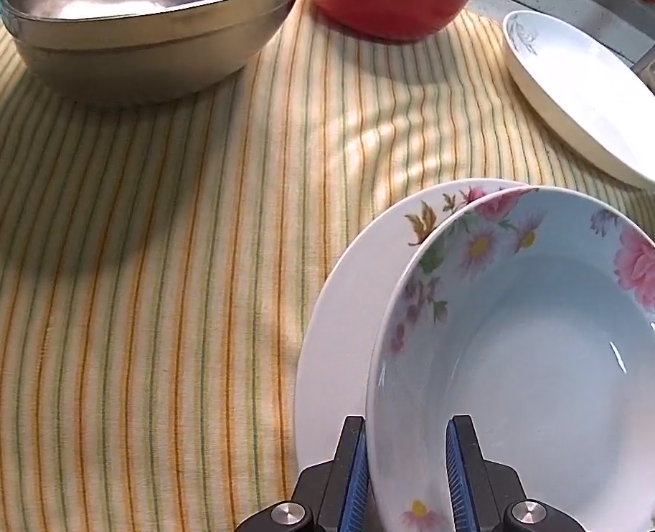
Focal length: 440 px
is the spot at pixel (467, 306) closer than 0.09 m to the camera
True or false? false
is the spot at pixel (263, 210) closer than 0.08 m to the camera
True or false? false
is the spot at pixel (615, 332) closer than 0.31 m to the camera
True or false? true
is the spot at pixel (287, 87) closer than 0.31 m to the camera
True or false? true
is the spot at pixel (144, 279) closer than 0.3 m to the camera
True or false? true
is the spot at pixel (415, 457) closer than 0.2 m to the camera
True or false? true
